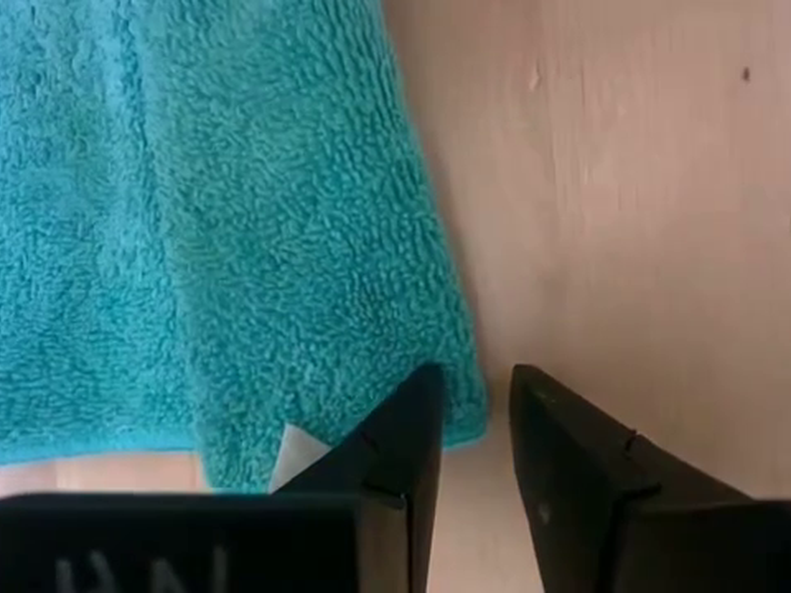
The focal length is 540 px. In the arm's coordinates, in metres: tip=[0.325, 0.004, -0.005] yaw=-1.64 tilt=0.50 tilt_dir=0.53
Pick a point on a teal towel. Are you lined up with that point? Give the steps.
Teal towel: at (177, 277)
Where the gripper would land: (479, 393)
Offset right in the picture ~ -0.070 m
Offset up in the picture ~ 0.025 m
Picture right, in the arm's axes = (cos(yaw), sin(yaw)) = (cos(-1.64), sin(-1.64)) = (-0.069, -0.998)
Picture up, in the arm's axes = (-sin(yaw), cos(yaw)) = (0.998, -0.069)
Move = offset right * picture right + offset up * picture up = -0.070 * (-0.069, -0.998) + 0.025 * (0.998, -0.069) = (0.030, 0.068) m
New position = tip + move = (0.325, 0.004) + (0.030, 0.068) = (0.355, 0.072) m
Distance to move = sqrt(0.030**2 + 0.068**2) = 0.074 m
Lined up (within 0.02 m)? 0.074 >= 0.02, so no
